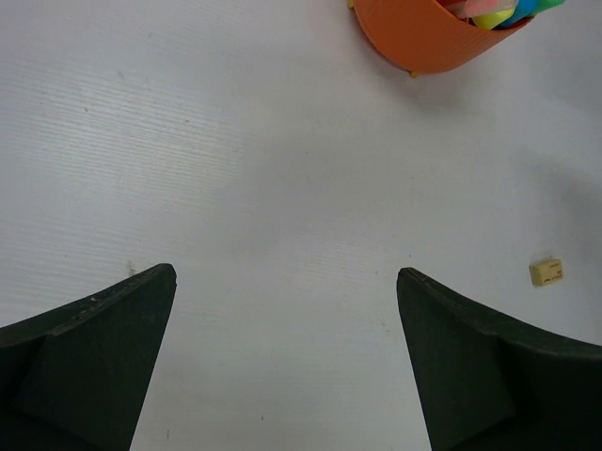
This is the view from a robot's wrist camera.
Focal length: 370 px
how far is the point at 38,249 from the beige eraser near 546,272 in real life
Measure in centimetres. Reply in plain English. About 46.5 centimetres.
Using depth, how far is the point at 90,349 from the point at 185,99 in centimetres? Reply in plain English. Roughly 24.6 centimetres in a straight line.
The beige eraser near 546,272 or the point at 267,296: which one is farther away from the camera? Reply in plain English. The beige eraser near 546,272 is further.
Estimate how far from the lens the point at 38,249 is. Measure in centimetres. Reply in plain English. 25.4 centimetres or so.
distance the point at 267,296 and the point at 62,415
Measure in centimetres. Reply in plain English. roughly 22.3 centimetres
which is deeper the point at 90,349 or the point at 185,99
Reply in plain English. The farther one is the point at 185,99.
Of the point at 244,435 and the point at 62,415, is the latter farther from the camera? no
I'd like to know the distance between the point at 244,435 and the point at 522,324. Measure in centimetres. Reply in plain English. It's about 26.1 centimetres.
